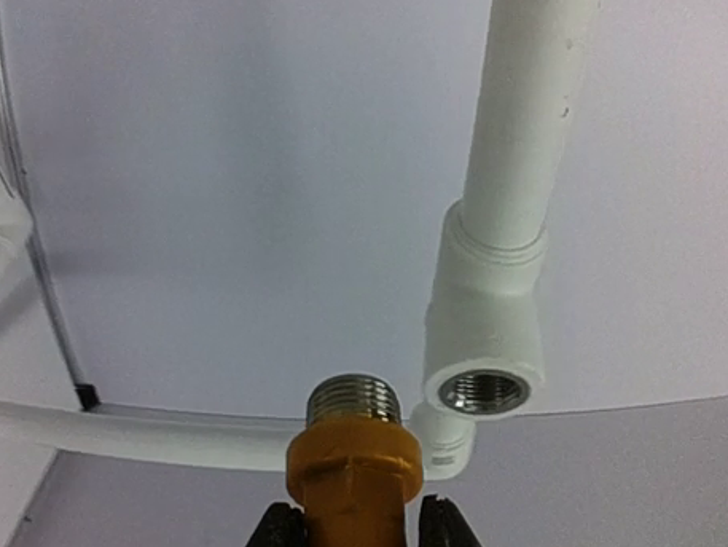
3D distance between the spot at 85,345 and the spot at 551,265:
53.9 cm
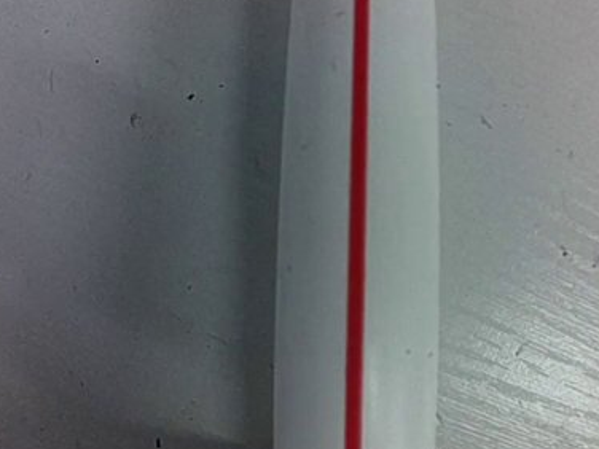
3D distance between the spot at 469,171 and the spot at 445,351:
3.6 cm
